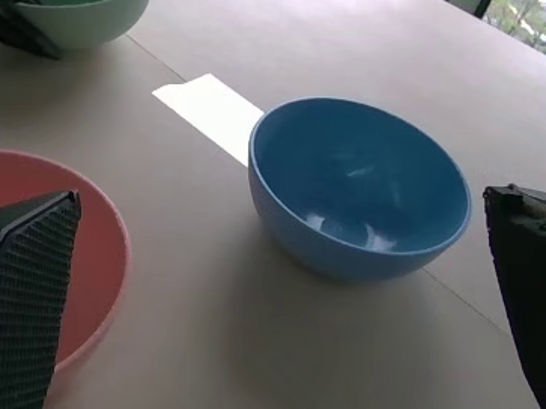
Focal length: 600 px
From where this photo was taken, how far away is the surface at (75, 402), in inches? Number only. 10.5
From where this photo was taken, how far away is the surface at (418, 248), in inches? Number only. 14.2
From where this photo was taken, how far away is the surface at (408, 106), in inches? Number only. 19.9
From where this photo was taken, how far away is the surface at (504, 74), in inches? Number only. 23.1
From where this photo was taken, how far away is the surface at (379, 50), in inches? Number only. 22.3
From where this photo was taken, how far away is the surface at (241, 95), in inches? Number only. 18.1
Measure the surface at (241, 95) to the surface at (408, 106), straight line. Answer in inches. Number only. 5.7
